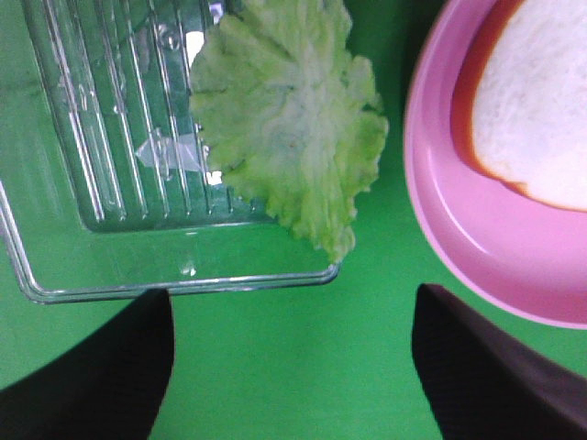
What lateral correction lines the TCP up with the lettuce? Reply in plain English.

It comes to 1 millimetre left.

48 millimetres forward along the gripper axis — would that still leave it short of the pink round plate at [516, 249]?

Yep.

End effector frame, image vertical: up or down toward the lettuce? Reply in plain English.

Up, in the image.

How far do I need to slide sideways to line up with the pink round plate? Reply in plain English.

Probably 116 millimetres right.

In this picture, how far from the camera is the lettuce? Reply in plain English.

Somewhere near 191 millimetres.

